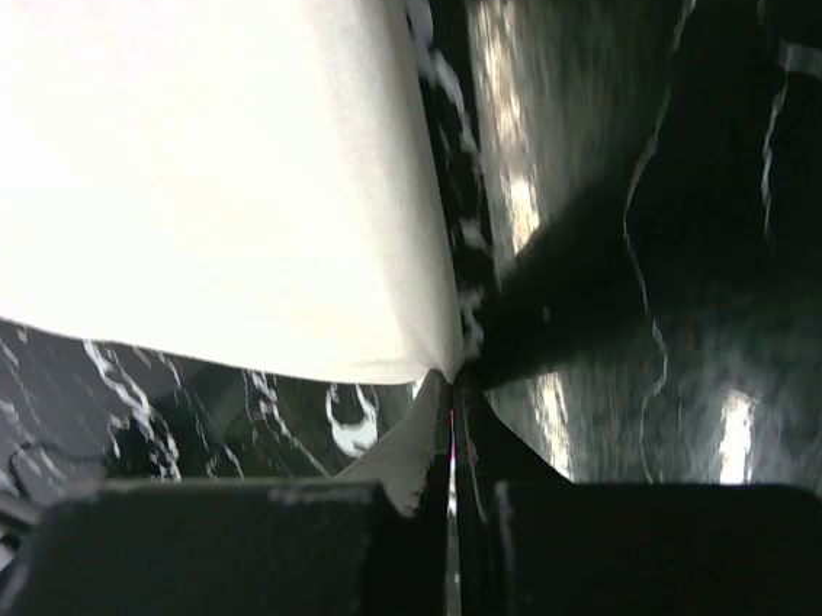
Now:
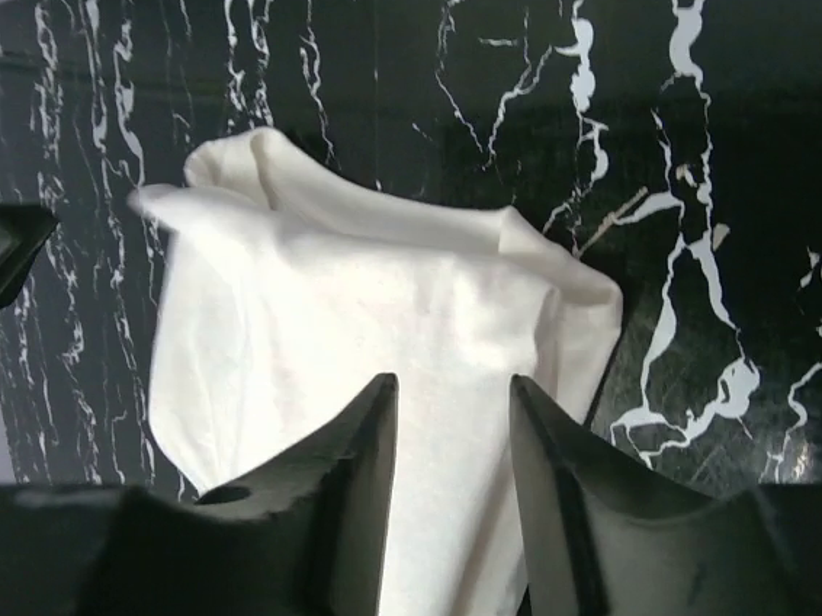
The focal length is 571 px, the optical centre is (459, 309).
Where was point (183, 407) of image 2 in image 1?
out of view
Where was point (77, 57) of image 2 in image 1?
out of view
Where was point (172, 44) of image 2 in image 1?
out of view
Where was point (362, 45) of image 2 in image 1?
out of view
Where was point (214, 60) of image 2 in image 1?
out of view
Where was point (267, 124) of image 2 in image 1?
out of view
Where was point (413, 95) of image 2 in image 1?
out of view
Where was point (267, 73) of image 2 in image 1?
out of view
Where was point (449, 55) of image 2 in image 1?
out of view
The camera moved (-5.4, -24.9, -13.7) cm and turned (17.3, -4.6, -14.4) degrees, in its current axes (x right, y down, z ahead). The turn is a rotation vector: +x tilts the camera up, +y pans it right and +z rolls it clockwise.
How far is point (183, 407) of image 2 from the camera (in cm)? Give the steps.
Same point in image 1: out of view, so can't triangulate
Depth ≈ 32.5 cm
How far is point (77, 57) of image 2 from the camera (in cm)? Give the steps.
Same point in image 1: out of view, so can't triangulate
Depth ≈ 38.4 cm
